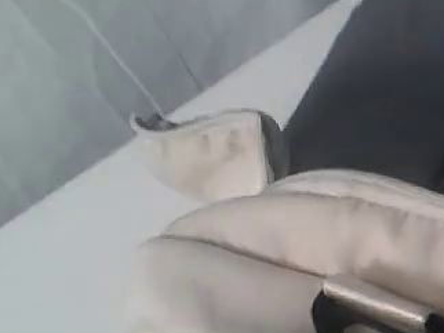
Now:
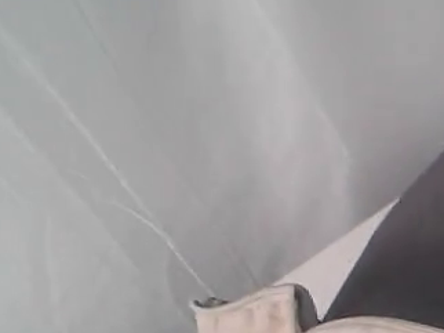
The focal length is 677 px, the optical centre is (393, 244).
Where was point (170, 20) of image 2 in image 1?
out of view
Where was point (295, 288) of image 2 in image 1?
[261, 118]
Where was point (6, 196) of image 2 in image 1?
out of view
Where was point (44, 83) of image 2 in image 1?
out of view
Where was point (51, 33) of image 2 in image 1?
out of view
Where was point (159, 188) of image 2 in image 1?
out of view
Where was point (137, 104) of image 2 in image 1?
out of view
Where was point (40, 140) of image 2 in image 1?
out of view
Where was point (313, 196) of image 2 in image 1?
out of view
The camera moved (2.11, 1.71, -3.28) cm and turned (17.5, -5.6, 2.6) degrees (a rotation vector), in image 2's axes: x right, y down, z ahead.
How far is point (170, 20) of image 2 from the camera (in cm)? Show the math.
In image 1: out of view, so can't triangulate
Estimated depth ≈ 62.6 cm
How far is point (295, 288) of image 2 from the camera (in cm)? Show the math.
In image 1: (261, 118)
Lens distortion: small
Corrected for the turn = (261, 118) rotated by (-17.5, 5.6, -2.6) degrees = (329, 332)
Disparity in y = 332 - 288 = 44 px
Pixels from centre = 332 - 244 = 88 px
Depth = (focal length × move down - pixels from centre × move ahead) / disparity = (677 × 1.71 - 88 × (-3.28)) / 44 = (1157.67 - (-288.64)) / 44 = 1446.31 / 44 = 32.9 cm
